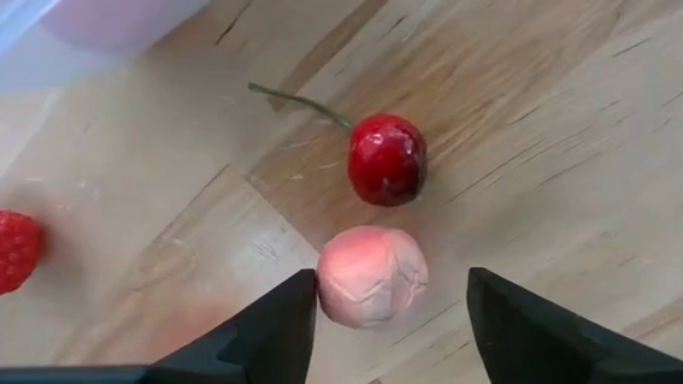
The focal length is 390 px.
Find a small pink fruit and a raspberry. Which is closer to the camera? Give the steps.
Small pink fruit: pixel (372, 276), depth ≈ 9.0 cm
Raspberry: pixel (1, 250), depth ≈ 11.7 cm
Depths: 9.0 < 11.7
Answer: small pink fruit
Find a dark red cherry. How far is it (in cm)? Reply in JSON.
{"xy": [387, 159], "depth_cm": 9.4}
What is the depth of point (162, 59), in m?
0.108
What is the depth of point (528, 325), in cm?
7.4
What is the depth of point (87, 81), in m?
0.112
